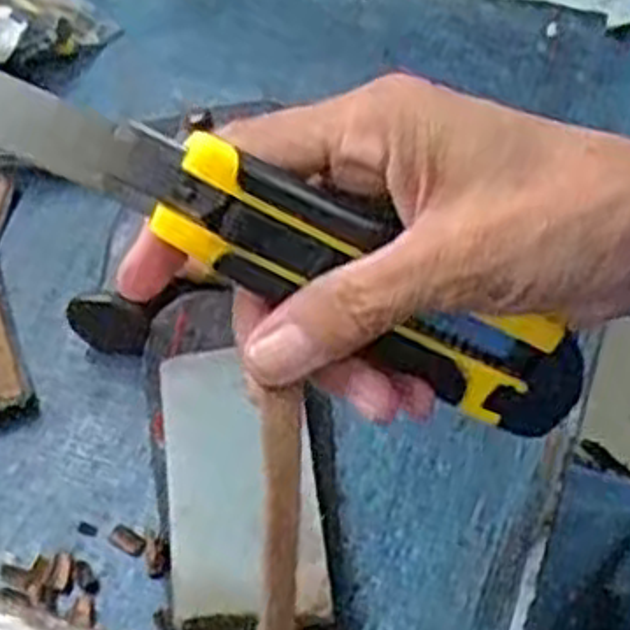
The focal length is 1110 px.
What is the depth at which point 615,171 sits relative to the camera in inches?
10.81

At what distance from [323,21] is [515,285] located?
0.918 feet

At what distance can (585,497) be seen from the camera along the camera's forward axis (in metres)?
0.54

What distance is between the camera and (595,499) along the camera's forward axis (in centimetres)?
54.3

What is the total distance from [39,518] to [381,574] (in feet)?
0.41

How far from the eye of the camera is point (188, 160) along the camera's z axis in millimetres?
269

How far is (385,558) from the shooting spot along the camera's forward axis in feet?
1.23

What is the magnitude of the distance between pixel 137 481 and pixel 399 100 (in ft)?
0.59

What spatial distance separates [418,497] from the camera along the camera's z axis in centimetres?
38.8

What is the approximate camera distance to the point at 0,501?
39.6 cm

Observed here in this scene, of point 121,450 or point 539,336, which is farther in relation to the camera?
point 121,450

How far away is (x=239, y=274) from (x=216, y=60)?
261 mm

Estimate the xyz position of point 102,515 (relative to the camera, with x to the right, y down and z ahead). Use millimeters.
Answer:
(-75, 71, 390)

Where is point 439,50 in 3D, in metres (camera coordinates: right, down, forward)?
(0.056, -0.119, 0.510)

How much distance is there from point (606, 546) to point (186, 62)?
29.6cm

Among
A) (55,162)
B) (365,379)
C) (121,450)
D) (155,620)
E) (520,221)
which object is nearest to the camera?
(520,221)

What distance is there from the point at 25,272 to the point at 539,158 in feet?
0.81

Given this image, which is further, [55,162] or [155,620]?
[55,162]

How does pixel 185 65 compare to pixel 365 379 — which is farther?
pixel 185 65

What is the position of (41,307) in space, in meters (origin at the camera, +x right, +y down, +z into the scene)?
(-0.110, -0.003, 0.443)

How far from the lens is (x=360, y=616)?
1.188 feet

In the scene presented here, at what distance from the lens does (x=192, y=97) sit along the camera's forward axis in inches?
20.17

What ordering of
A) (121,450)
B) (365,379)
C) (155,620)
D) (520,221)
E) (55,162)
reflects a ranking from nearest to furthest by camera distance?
(520,221) < (365,379) < (155,620) < (121,450) < (55,162)
